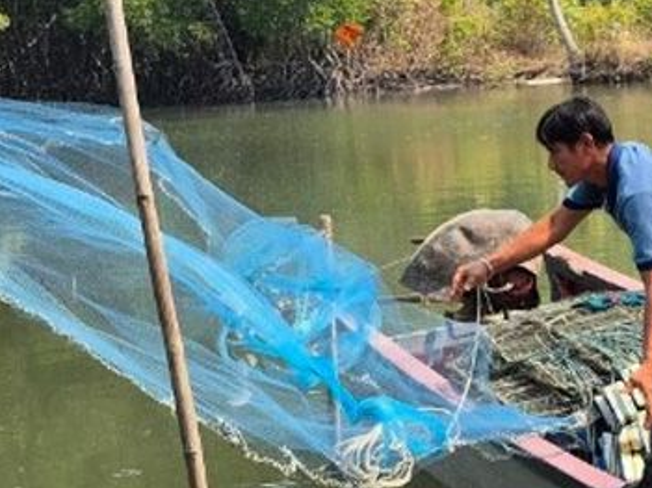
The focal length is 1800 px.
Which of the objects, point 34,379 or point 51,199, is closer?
point 51,199

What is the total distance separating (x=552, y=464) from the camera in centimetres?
523

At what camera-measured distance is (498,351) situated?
6650 mm

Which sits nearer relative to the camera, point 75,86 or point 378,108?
point 378,108

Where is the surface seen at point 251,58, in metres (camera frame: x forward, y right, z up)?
(37.77, -1.52, 3.83)

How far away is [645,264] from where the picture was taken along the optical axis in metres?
4.61

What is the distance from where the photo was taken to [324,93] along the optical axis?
36637 mm

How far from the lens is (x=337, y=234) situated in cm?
1433

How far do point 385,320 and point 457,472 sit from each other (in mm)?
601

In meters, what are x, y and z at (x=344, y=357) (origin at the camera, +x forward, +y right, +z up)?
(5.84, 0.06, -0.37)

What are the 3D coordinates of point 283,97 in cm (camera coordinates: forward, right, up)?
(3723, -86, 299)

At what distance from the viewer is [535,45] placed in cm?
3755

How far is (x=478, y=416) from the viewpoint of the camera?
17.7 ft

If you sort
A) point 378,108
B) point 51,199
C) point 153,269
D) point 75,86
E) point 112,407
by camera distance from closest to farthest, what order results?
point 153,269 → point 51,199 → point 112,407 → point 378,108 → point 75,86

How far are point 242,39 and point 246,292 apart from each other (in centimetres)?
3303

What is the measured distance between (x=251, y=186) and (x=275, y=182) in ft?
1.04

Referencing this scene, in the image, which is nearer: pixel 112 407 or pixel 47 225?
pixel 47 225

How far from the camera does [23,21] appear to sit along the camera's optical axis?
39101mm

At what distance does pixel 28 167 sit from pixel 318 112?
26981mm

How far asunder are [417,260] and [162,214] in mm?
3838

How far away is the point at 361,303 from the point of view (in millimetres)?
5858

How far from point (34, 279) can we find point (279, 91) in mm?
32298

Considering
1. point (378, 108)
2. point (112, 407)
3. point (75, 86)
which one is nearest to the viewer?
point (112, 407)
